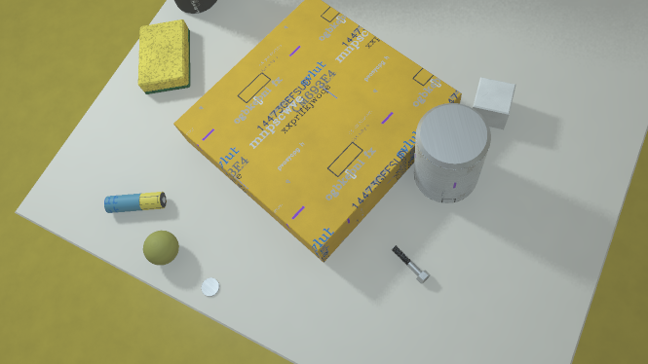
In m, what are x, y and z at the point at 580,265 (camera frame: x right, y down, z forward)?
(0.275, 0.089, 0.598)

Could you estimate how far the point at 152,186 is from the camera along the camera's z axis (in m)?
0.698

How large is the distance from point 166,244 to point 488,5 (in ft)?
1.682

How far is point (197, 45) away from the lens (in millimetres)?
770

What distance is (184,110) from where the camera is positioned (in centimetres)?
73.3

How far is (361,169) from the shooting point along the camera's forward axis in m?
0.615

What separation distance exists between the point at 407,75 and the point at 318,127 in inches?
4.87

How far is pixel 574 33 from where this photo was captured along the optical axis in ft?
2.301

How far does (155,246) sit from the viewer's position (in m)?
0.626

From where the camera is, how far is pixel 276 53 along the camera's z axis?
27.02 inches

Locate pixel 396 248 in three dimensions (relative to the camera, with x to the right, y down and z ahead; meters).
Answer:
(0.080, 0.074, 0.621)

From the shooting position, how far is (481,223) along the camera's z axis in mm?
628

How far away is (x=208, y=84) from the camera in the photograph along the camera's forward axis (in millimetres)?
744

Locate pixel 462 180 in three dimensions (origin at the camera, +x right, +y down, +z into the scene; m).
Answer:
(0.143, -0.002, 0.575)

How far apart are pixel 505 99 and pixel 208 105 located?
350 mm
